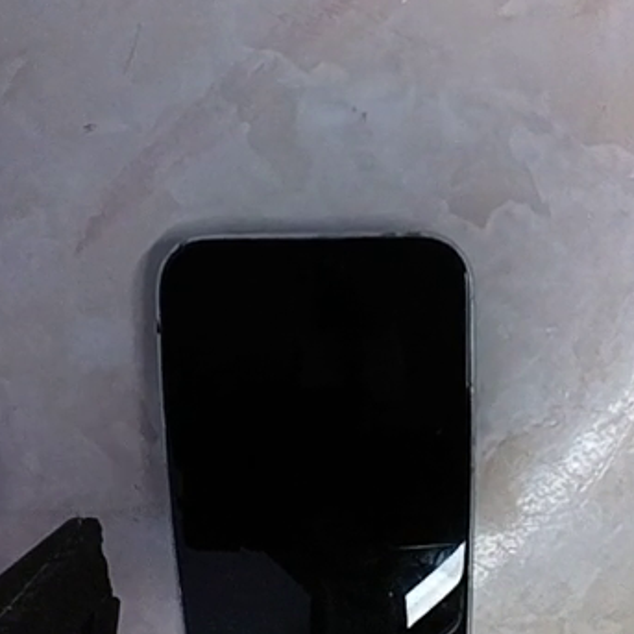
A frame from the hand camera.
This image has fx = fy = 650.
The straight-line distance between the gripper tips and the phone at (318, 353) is 2 inches.
